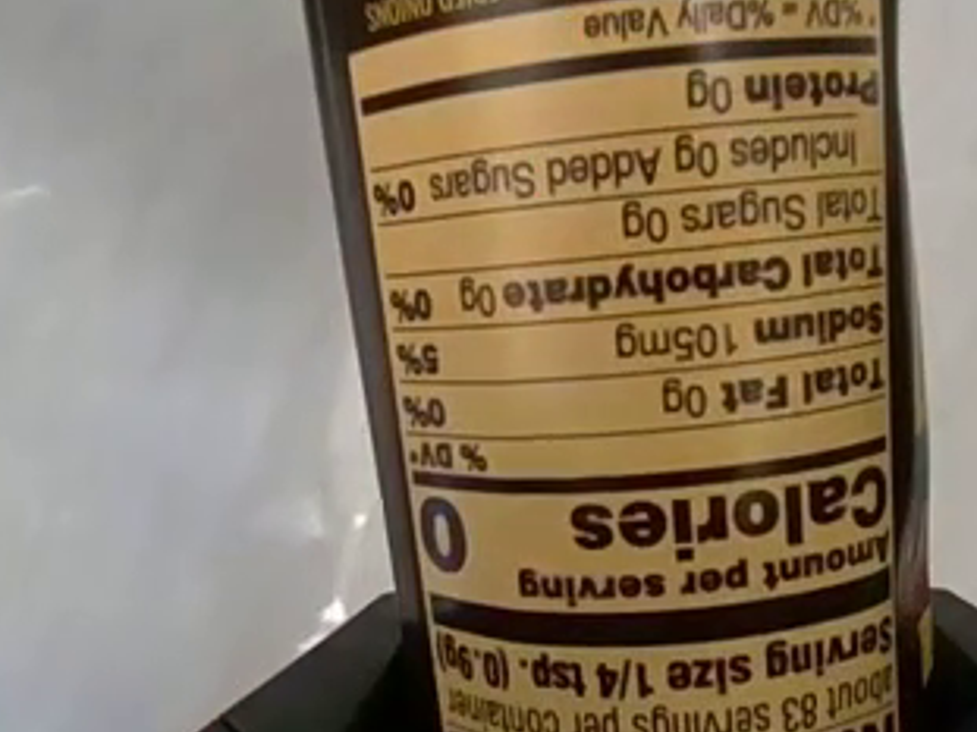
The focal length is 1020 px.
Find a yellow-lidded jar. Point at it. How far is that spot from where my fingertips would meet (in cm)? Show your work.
Where the fingertips would meet: at (660, 648), depth ≈ 11.0 cm
Yellow-lidded jar: at (636, 435), depth ≈ 6.8 cm
Forward = object depth − fingertip depth = 6.8 − 11.0 = -4.2 cm
Right of the fingertips ≈ -0.5 cm
Down from the fingertips ≈ -2.1 cm
Straight-line distance = √(forward² + right² + down²) = √((-4.2)² + (-0.5)² + (-2.1)²) = 4.7 cm
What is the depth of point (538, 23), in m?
0.063
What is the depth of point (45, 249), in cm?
24.0
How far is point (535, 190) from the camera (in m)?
0.066
